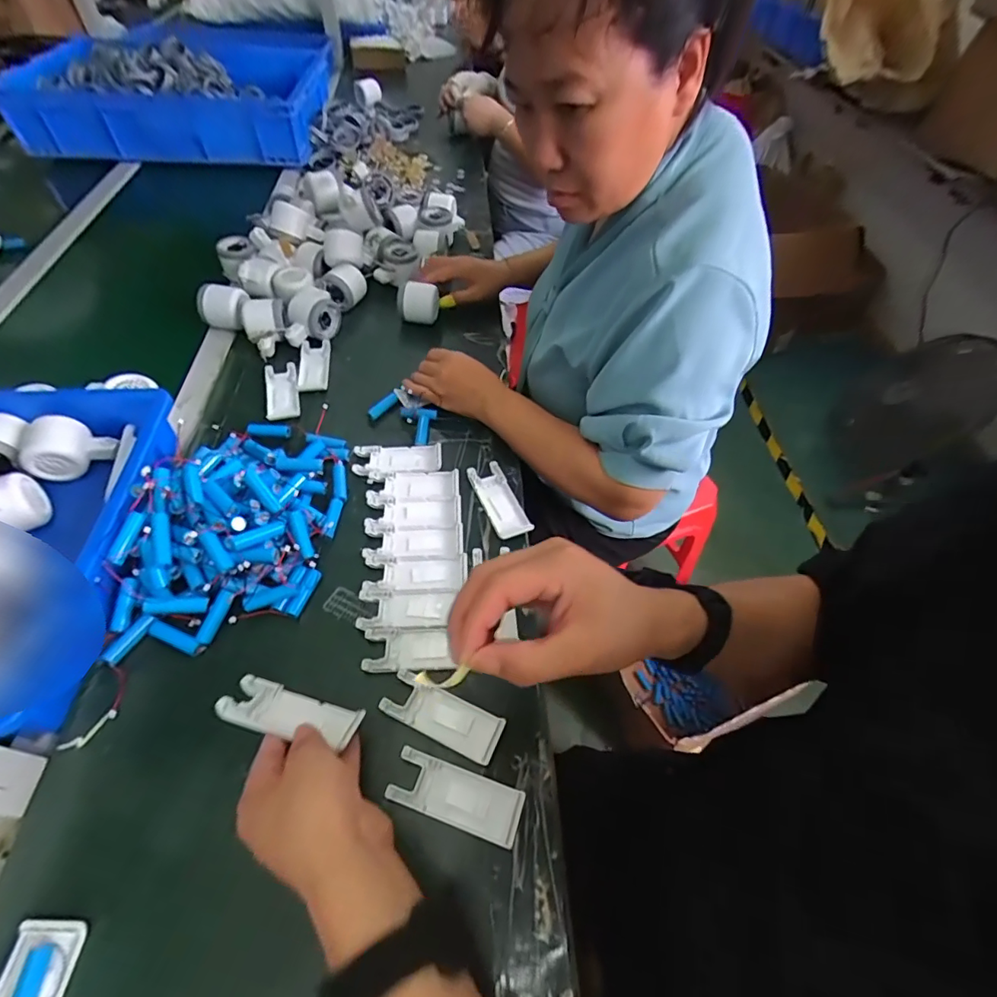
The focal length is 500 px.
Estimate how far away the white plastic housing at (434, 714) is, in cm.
43.3
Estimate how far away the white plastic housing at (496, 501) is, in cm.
57.2
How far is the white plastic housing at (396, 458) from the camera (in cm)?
60.6
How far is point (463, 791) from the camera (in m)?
0.390
